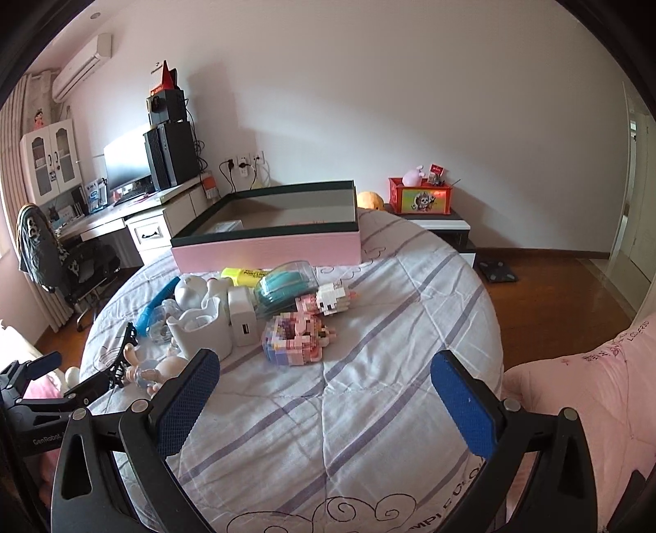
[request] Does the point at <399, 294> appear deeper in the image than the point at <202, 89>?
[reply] no
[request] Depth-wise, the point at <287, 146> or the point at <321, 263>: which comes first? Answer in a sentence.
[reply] Depth-wise, of the point at <287, 146> and the point at <321, 263>, the nearer is the point at <321, 263>.
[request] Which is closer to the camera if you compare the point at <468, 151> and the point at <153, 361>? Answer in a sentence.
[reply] Of the point at <468, 151> and the point at <153, 361>, nearest the camera position is the point at <153, 361>.
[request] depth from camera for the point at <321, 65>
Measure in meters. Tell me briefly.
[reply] The point at <321, 65> sits 1.000 meters from the camera.
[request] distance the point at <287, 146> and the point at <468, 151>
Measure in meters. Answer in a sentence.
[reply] As the crow flies, the point at <287, 146> to the point at <468, 151> is 1.074 meters.
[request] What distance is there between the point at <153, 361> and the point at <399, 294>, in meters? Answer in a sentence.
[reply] A straight line from the point at <153, 361> to the point at <399, 294> would be 0.251 meters long.
